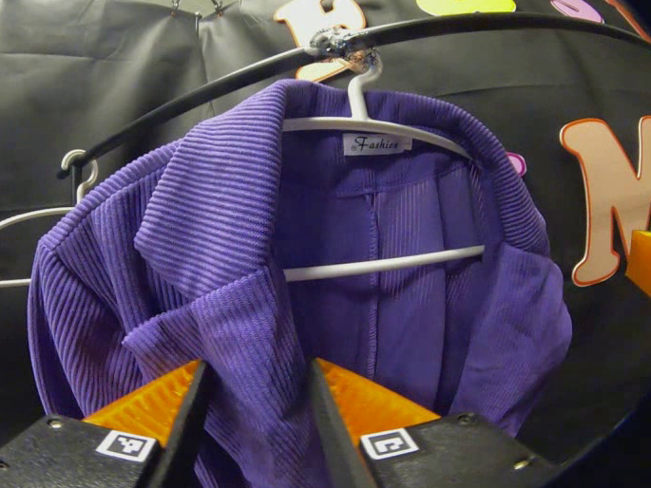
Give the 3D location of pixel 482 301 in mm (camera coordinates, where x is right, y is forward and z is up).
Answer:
(118, 202, -49)

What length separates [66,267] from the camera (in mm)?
105

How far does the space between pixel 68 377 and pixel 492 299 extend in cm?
26.1

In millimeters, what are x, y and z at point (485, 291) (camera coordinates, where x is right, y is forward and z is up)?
(118, 199, -41)

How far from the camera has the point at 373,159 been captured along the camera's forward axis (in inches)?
7.45

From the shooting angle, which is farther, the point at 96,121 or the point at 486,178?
the point at 96,121

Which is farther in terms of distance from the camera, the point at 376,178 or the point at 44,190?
the point at 44,190

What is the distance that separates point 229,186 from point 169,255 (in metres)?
0.042

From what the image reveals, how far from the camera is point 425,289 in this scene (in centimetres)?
20.7

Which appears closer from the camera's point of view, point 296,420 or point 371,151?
point 296,420

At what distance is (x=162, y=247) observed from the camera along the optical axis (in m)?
0.115

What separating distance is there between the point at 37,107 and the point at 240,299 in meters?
0.582

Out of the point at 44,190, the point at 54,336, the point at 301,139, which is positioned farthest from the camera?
the point at 44,190

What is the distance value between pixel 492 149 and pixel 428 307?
12.8cm

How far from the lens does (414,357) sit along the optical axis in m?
0.212

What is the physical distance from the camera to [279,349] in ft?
0.378

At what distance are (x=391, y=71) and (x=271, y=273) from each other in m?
0.543

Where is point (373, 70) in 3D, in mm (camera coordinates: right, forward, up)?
(40, 176, 132)

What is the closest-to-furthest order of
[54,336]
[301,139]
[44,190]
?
[54,336]
[301,139]
[44,190]

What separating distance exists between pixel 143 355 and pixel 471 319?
0.712ft

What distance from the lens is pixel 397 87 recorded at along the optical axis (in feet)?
1.564

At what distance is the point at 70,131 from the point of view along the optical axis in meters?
0.364

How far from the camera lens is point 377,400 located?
0.317 ft
